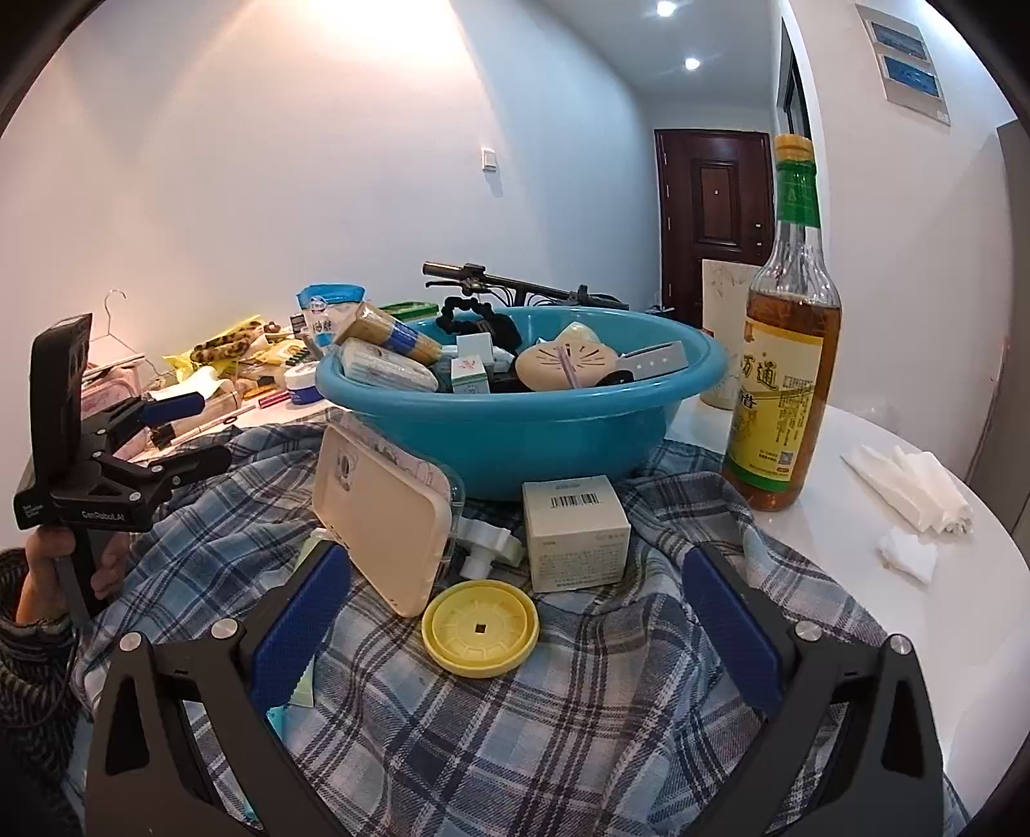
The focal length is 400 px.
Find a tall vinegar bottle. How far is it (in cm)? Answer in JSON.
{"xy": [786, 361], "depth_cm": 20.0}
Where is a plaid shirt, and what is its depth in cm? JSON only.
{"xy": [548, 722], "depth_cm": 13.7}
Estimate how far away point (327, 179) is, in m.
0.79
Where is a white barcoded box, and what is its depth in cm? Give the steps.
Location: (575, 532)
Opposite edges: (526, 539), (630, 528)
Size in the image = √((630 - 526)² + (539 - 528)²) = 105 px
Physical size ≈ 5.3 cm
Depth = focal length × physical size / size in the image = 400 × 5.3 / 105 = 20.2 cm
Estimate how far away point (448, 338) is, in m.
0.45
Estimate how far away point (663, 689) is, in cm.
11.2
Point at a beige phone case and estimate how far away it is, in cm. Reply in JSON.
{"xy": [380, 516], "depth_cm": 21.9}
